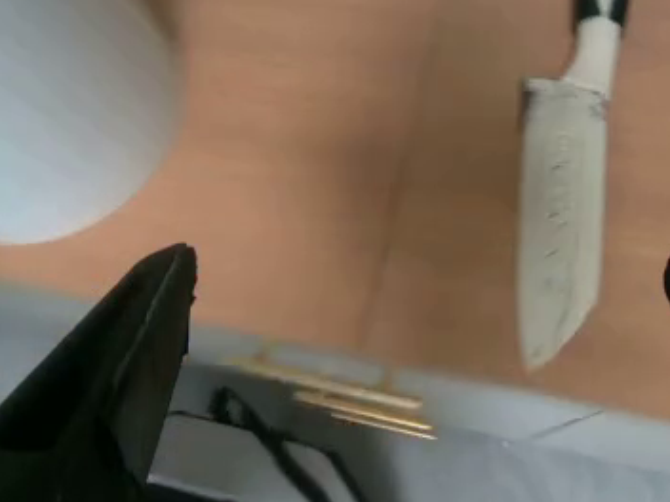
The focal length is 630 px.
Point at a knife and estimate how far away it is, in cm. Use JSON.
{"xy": [570, 223], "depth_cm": 33.8}
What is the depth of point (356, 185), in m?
0.37
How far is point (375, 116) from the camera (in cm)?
38.1
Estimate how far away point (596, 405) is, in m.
0.33
